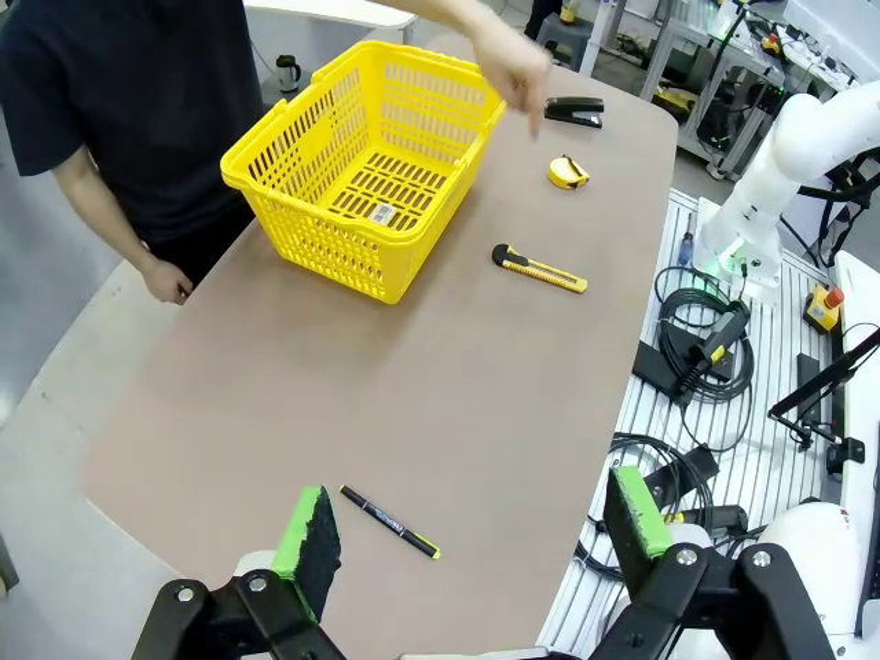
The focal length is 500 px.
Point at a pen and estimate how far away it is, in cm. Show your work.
Pixel: (391, 521)
Endpoints: (339, 488), (439, 555)
Size in the image = √((439 − 339)² + (555 − 488)²) = 120 px
Actual size ≈ 13.4 cm
Depth = focal length × actual size ÷ size in the image = 500 × 13.4 ÷ 120 = 55.8 cm
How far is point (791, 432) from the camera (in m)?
0.776
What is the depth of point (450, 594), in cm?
49.3
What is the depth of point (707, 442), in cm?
75.1
